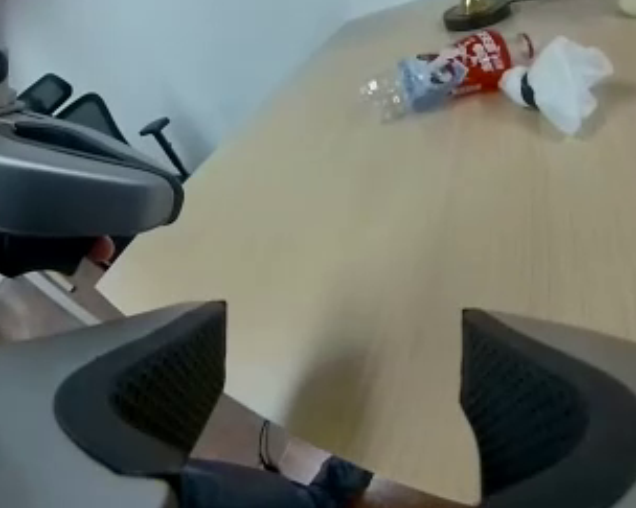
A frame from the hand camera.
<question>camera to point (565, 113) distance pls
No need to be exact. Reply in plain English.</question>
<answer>Looking through the camera, point (565, 113) is about 0.19 m away.</answer>
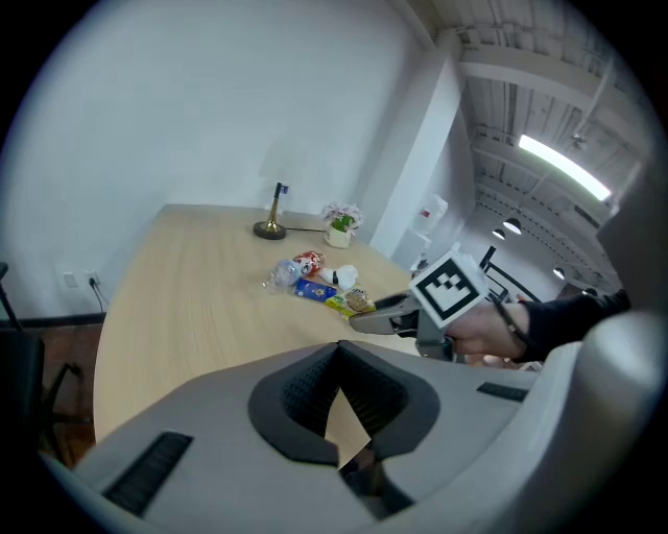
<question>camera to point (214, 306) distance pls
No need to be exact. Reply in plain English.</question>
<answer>Looking through the camera, point (214, 306) is about 0.25 m away.</answer>
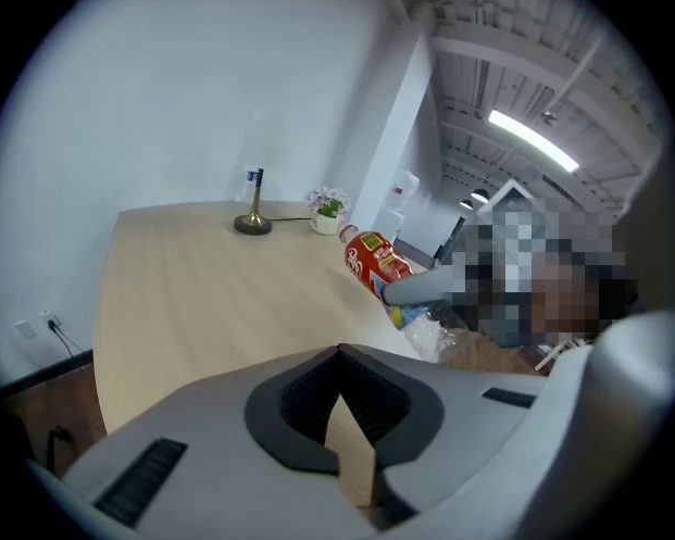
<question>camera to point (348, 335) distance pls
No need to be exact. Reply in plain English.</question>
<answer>Looking through the camera, point (348, 335) is about 0.29 m away.</answer>
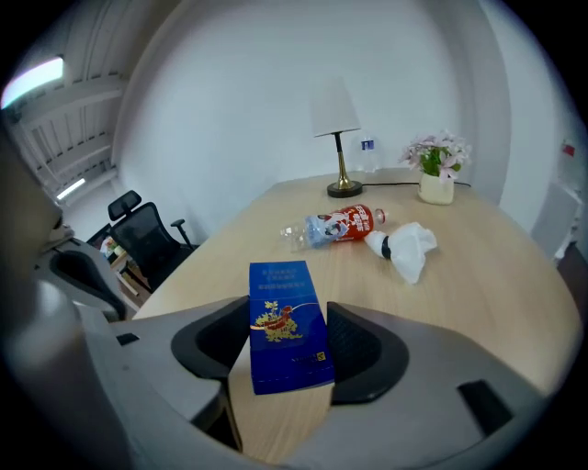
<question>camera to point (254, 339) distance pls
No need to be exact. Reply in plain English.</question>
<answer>Looking through the camera, point (254, 339) is about 0.08 m away.</answer>
